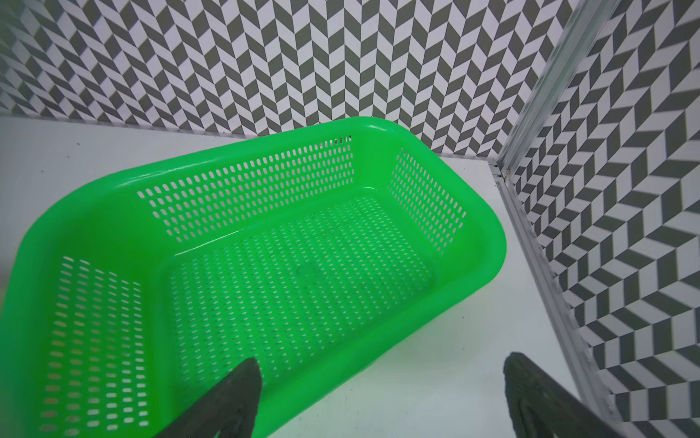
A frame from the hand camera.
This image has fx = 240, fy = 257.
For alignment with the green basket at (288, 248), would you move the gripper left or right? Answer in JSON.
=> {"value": "left"}
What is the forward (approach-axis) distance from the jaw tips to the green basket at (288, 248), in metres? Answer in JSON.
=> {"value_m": 0.217}
